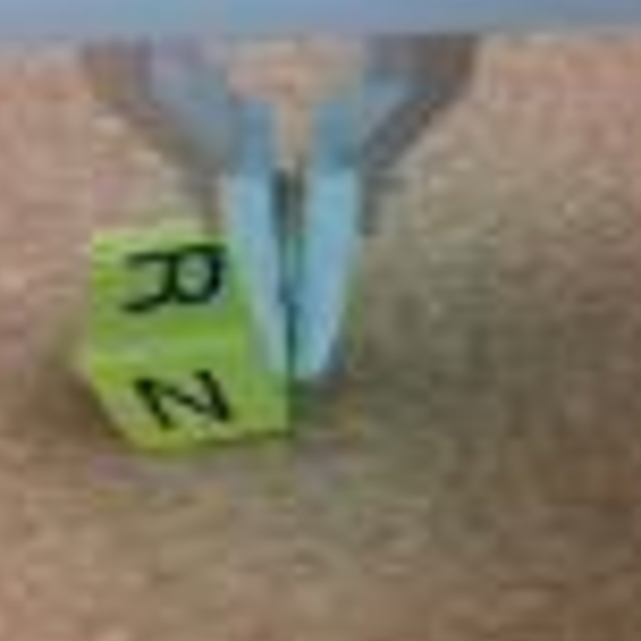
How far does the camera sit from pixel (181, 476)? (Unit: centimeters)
19.2 cm
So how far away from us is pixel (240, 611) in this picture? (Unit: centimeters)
17.4 cm
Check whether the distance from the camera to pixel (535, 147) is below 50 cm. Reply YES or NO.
YES
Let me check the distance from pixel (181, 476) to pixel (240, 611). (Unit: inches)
1.3 in
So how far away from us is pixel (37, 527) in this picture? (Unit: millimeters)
188 mm
